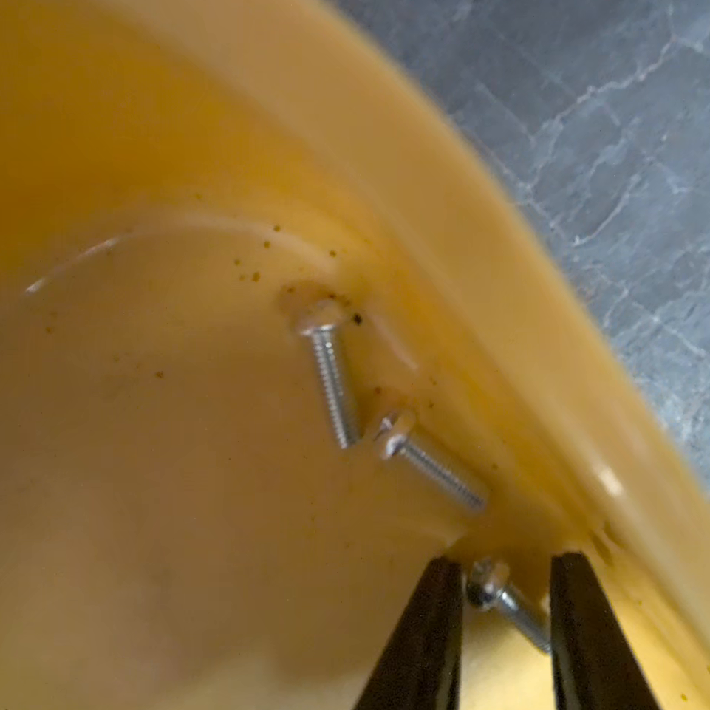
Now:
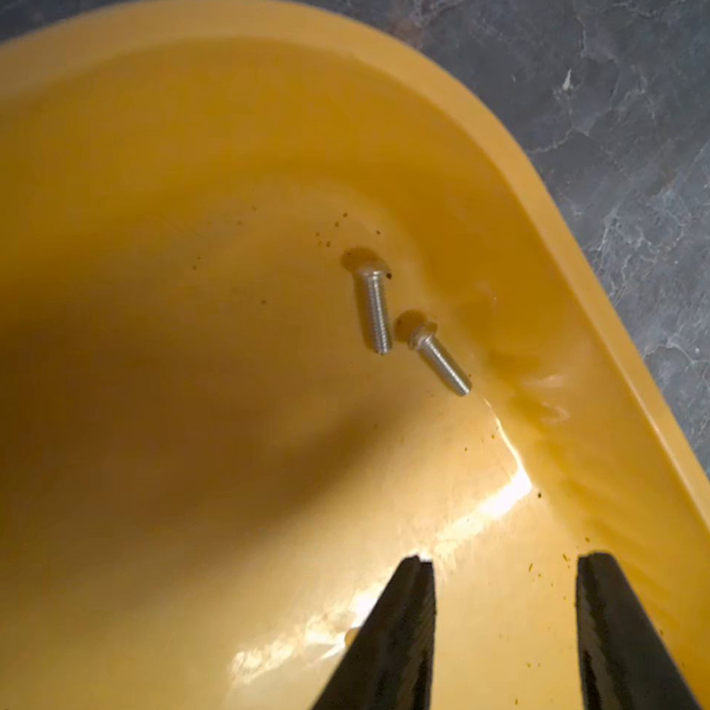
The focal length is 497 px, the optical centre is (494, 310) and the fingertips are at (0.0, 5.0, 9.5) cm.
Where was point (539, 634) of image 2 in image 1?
out of view
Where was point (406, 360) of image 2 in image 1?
[382, 466]
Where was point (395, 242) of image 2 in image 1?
[358, 268]
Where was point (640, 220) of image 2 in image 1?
out of view
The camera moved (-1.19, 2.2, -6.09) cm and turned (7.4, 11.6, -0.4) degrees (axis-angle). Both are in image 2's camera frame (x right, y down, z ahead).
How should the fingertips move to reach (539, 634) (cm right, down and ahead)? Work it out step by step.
Same point in image 1: out of view, so can't triangulate
Estimated depth ≈ 16.0 cm
Right of the camera ≈ 1.5 cm
Down from the camera ≈ 9.8 cm
Offset = (right, down, depth) - fingertips = (1.5, 9.8, 16.0) - (0.0, 5.0, 9.5) = (1.5, 4.8, 6.5) cm
Would the fingertips close on that exact spot? no
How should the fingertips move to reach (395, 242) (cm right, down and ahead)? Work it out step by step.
Same point in image 1: (358, 268)
Lens distortion: small
With the camera's turn undone = (358, 268) rotated by (-7.4, -11.6, 0.4) degrees = (242, 330)
Parallax in x = 242 - 395 = -153 px
Pixels from centre = 242 - 494 = -252 px
Depth = (focal length · move right - pixels from centre · move ahead) / parallax = (497 · (-1.19) - (-252) · (-6.09)) / (-153) = (-591.43 - 1534.68) / (-153) = -2126.11 / (-153) = 13.9 cm
Right of the camera = (x - centre x) · depth / focal length = (395 - 494) · 13.9 / 497 = -2.8 cm
Down from the camera = (y - centre y) · depth / focal length = (242 - 310) · 13.9 / 497 = -1.9 cm
Offset = (right, down, depth) - fingertips = (-2.8, -1.9, 13.9) - (0.0, 5.0, 9.5) = (-2.8, -6.9, 4.4) cm
Would the fingertips close on that exact spot? no
